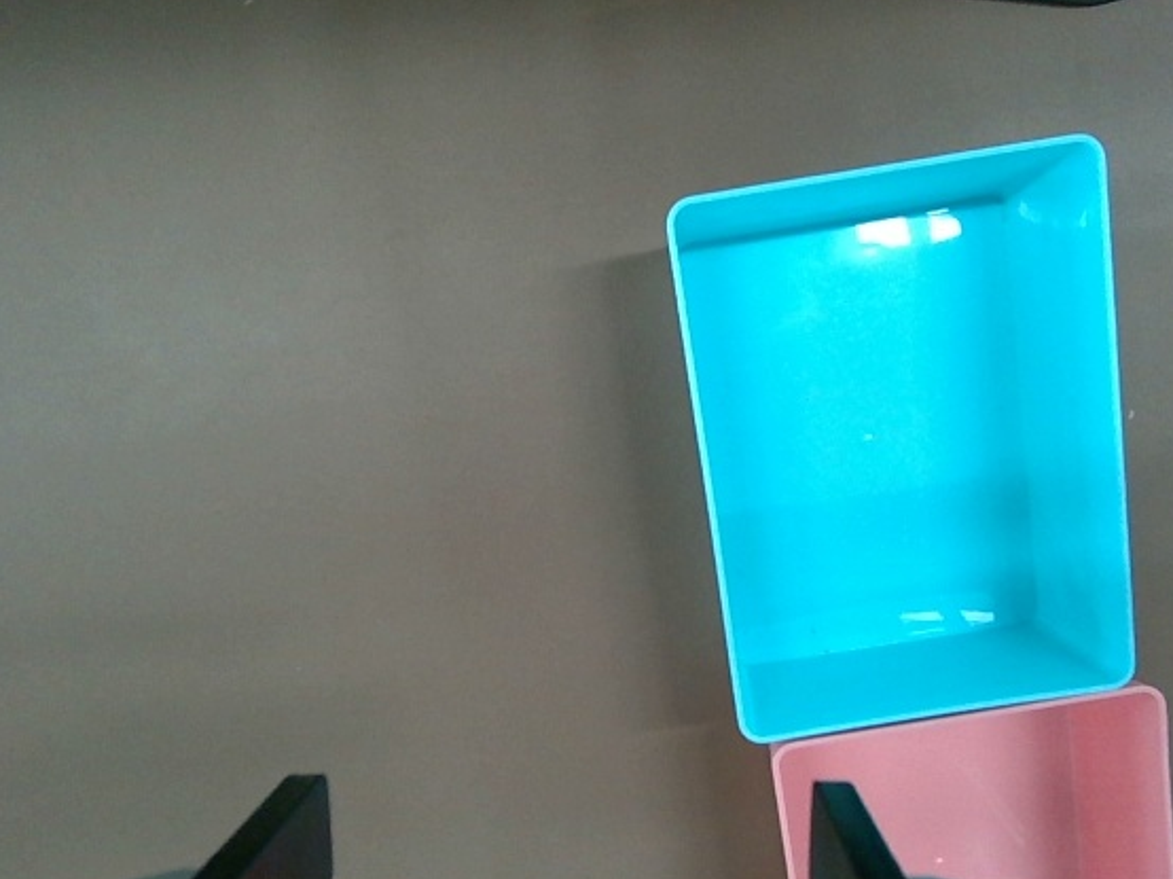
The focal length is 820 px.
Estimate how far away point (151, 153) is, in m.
0.54
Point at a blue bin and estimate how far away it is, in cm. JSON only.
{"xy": [903, 327], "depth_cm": 55.6}
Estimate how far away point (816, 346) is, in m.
0.56
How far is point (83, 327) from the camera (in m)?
0.56
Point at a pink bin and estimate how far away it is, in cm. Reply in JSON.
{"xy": [1038, 805], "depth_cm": 60.2}
